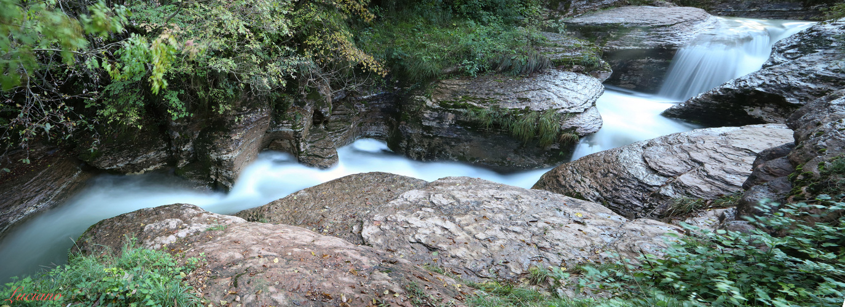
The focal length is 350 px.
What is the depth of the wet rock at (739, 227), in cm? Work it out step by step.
Edge pixels: (724, 224), (756, 228)
True span ~ 27.0 cm
Apparent span = sqrt((756 - 724)**2 + (228 - 224)**2) = 32 px
Distance from the camera = focal length * true span / apparent span = 350 * 27.0 / 32 = 295.3 cm
